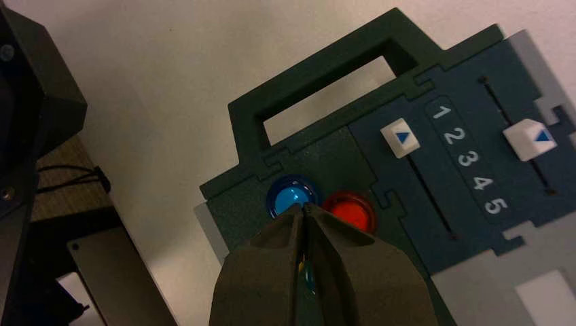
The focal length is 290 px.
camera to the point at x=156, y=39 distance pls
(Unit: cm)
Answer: Its depth is about 30.6 centimetres.
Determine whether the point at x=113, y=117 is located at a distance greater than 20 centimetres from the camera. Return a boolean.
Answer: True
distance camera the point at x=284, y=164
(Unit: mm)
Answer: That's 178 millimetres.
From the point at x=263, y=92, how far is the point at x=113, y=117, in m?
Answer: Roughly 0.212 metres.
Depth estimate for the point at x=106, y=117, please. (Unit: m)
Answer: Depth: 0.313 metres.
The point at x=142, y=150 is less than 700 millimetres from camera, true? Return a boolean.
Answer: True
